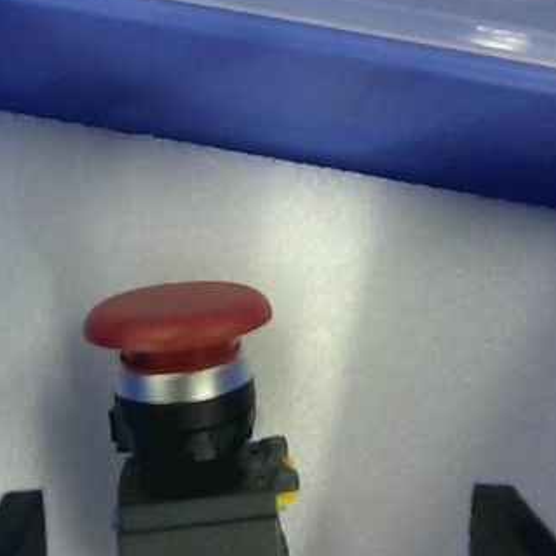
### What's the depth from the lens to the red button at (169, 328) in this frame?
Approx. 156 millimeters

